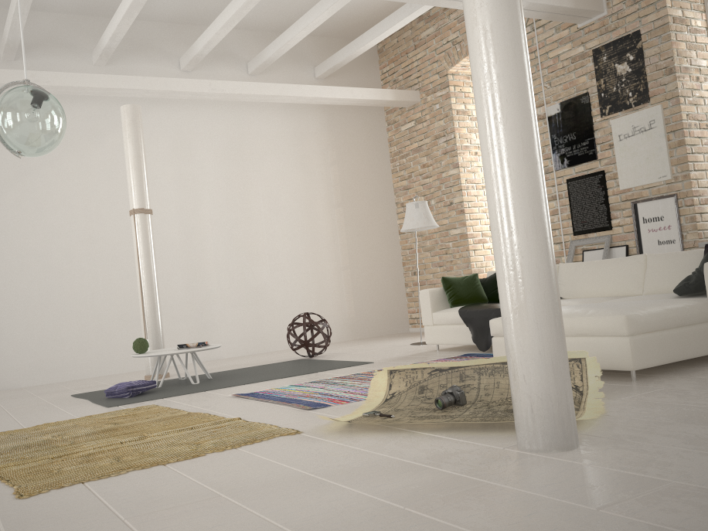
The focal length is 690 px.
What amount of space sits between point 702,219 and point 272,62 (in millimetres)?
5738

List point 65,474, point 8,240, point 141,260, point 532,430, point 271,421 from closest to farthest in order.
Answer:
1. point 532,430
2. point 65,474
3. point 271,421
4. point 141,260
5. point 8,240

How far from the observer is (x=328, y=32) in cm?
1073

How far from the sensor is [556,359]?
2.89 meters

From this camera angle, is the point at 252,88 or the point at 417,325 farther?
the point at 417,325

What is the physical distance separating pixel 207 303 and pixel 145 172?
2436 mm

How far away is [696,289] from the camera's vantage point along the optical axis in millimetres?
5267

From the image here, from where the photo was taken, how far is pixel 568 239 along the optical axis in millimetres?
8628

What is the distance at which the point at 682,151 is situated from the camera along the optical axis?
7.41m

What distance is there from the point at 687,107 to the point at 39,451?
6.87 metres

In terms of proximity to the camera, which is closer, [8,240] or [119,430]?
[119,430]

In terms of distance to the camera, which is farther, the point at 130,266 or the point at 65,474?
the point at 130,266

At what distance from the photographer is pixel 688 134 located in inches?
292

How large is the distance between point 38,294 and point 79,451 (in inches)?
205

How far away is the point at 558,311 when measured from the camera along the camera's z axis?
2.92 meters

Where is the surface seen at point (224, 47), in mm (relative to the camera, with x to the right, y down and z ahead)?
(-1888, -3190, 9933)

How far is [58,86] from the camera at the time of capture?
774 centimetres

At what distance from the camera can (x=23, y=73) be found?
7488 millimetres

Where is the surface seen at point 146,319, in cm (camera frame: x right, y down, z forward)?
(-230, 60, 744)

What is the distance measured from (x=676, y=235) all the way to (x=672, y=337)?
3.32 meters

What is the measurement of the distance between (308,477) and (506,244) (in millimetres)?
1245

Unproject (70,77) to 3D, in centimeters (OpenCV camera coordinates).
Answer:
(-332, -221, 778)

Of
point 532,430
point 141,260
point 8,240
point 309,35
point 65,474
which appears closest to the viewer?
point 532,430
